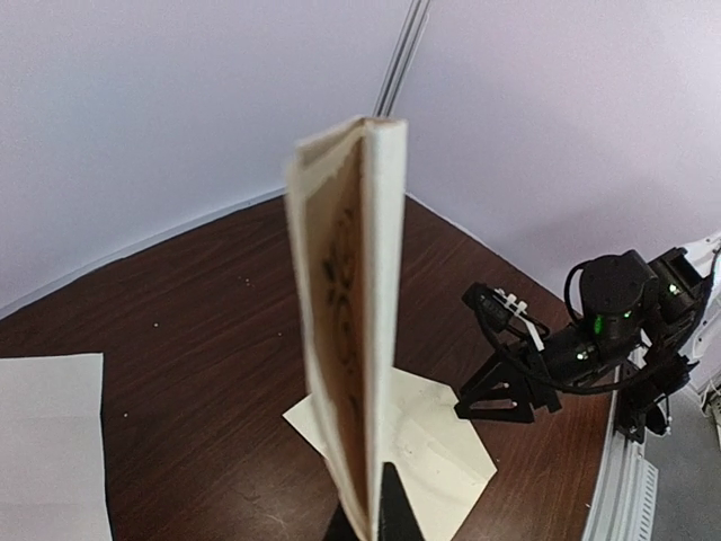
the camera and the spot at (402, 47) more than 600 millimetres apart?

Yes.

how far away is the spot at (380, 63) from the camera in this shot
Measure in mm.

728

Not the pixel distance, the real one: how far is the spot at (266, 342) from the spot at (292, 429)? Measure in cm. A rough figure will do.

12

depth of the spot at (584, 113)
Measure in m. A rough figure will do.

0.60

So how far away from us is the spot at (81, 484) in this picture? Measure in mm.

244

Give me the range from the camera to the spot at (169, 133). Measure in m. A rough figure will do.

0.44

